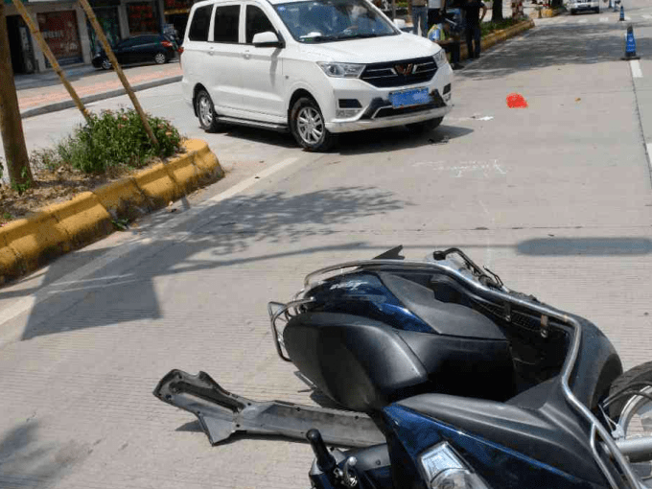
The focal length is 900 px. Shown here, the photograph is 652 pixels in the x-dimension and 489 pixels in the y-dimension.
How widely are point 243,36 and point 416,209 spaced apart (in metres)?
5.38

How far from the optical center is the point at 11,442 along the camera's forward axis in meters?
4.13

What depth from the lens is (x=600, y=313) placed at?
496 cm

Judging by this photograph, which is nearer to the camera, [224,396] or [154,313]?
[224,396]

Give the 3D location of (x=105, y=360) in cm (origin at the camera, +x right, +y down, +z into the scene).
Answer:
(-122, 64, 501)

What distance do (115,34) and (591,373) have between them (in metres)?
45.3

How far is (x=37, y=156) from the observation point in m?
9.45

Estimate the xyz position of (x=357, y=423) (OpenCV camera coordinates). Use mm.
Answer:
(127, 727, 3644)

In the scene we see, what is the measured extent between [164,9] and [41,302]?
4507cm

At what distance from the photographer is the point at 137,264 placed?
6.95 meters

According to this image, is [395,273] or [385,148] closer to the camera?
[395,273]

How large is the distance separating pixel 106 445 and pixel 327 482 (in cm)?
148

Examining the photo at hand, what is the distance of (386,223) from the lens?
7345mm

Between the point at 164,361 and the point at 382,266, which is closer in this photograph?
the point at 382,266

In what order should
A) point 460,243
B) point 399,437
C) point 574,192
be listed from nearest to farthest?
point 399,437
point 460,243
point 574,192

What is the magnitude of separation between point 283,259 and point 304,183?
9.40 feet

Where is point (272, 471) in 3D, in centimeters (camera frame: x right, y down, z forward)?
(-22, 92, 364)

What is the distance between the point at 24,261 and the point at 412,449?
16.1 ft

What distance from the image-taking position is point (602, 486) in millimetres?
2575

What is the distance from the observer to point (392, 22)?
1244 centimetres

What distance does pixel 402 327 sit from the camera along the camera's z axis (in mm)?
3146

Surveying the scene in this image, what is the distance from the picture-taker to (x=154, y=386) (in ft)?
14.8

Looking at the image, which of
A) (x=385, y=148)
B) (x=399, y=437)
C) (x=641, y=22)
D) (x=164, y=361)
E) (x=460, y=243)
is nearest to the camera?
(x=399, y=437)
